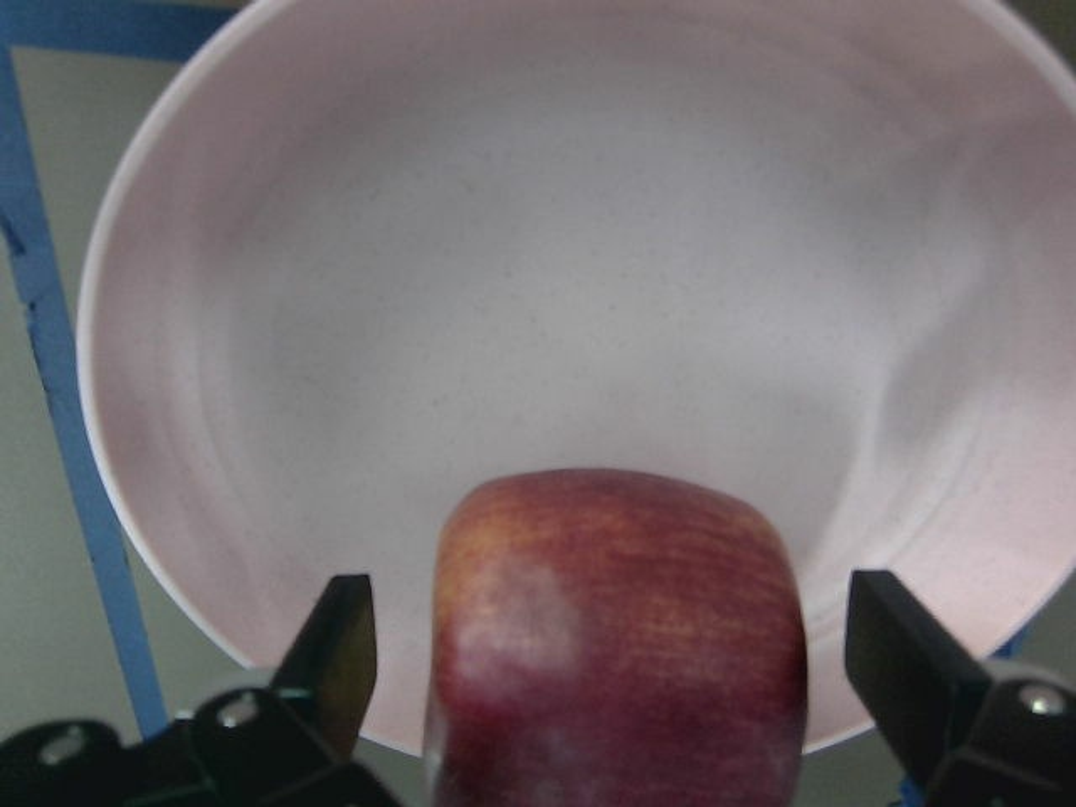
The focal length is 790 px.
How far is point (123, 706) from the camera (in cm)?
23.6
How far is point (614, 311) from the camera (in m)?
0.158
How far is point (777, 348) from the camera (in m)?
0.161
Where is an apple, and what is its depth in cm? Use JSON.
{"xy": [622, 648], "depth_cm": 11.8}
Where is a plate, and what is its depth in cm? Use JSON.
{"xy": [424, 247], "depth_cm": 15.1}
